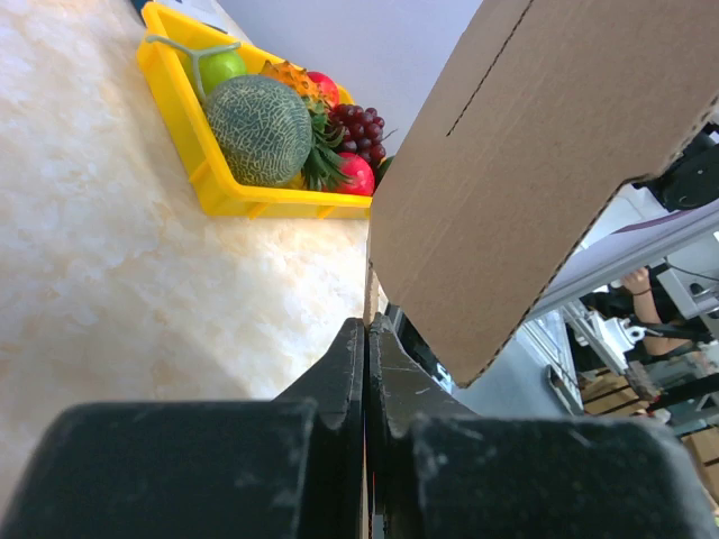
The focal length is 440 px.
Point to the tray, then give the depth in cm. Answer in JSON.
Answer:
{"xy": [214, 185], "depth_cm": 43.0}

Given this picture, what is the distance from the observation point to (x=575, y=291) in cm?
87.2

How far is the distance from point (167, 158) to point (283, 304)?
0.193 metres

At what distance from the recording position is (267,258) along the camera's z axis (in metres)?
0.490

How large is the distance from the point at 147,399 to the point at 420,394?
0.298 metres

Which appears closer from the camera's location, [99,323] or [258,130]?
[99,323]

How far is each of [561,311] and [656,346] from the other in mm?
407

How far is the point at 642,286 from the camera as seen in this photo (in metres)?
1.451

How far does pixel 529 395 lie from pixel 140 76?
800 mm

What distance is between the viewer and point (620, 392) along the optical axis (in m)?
2.636

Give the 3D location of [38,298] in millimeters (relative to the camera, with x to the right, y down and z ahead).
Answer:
(-223, 19, 297)

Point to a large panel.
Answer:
(539, 157)

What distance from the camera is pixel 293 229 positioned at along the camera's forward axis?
21.72 inches

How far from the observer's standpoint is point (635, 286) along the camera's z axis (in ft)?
4.805

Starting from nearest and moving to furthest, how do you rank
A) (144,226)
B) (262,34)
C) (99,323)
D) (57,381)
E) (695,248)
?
(57,381) < (99,323) < (144,226) < (262,34) < (695,248)

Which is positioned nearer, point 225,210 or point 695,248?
point 225,210

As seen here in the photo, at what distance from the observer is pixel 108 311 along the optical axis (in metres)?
0.328

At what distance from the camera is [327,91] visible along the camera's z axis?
0.637m

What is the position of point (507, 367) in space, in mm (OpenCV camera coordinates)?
(265, 182, 817)
